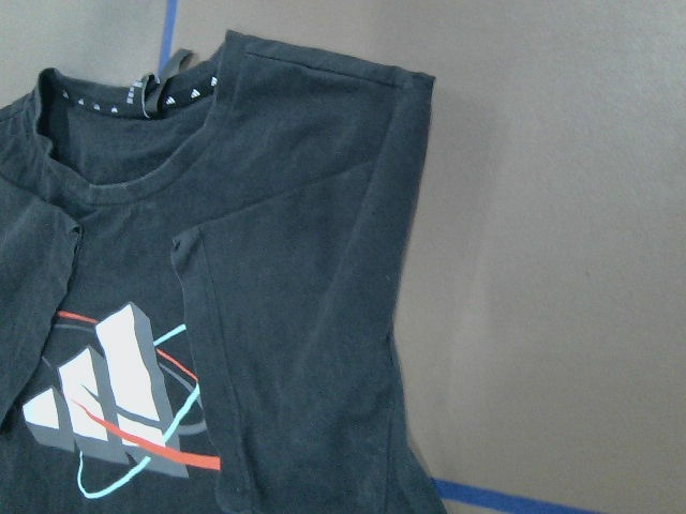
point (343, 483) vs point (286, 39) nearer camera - Point (343, 483)
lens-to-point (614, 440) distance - 23.8 centimetres
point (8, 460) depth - 38.9 centimetres
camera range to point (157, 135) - 36.9 centimetres
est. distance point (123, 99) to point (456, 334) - 30.6 centimetres
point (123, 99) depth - 38.4 centimetres
